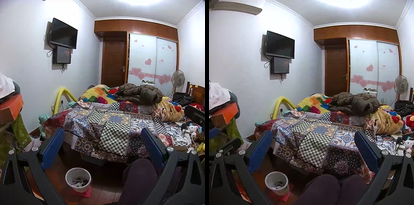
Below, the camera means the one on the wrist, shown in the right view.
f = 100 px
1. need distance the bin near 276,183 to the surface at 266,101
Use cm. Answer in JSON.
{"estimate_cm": 123.4}
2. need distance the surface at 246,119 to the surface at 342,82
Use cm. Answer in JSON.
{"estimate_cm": 292.1}
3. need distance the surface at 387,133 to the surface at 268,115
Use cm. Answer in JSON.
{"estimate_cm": 172.4}
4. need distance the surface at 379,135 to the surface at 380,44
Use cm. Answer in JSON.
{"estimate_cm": 240.9}
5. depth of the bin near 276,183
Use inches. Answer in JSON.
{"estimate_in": 24.0}
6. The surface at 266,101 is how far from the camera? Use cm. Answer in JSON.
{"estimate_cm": 149.1}
